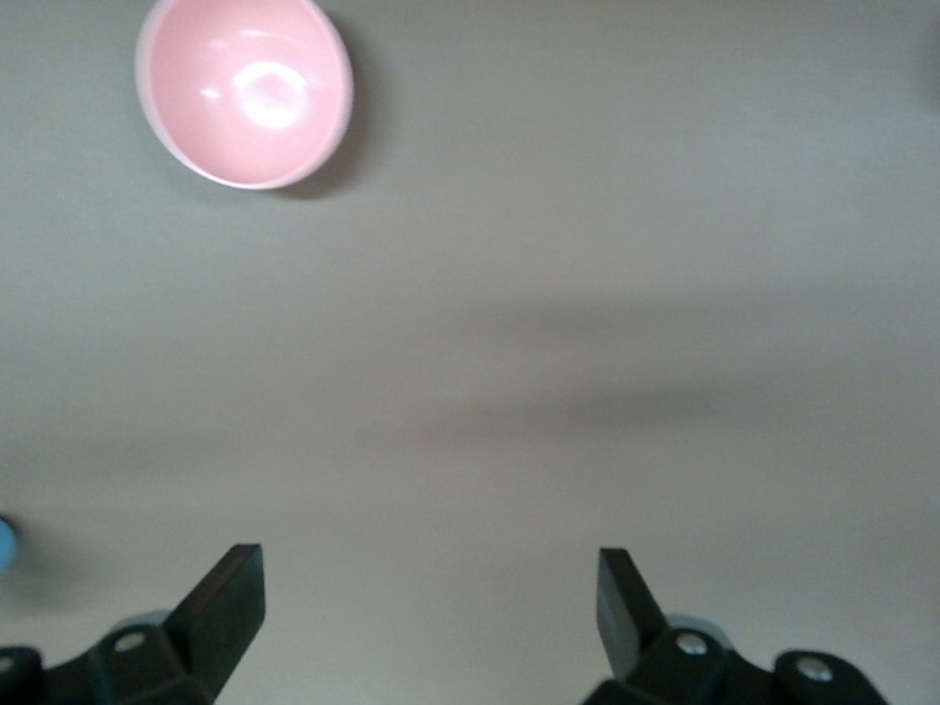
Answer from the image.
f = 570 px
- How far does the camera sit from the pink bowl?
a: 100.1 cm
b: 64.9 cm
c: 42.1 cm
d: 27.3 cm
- c
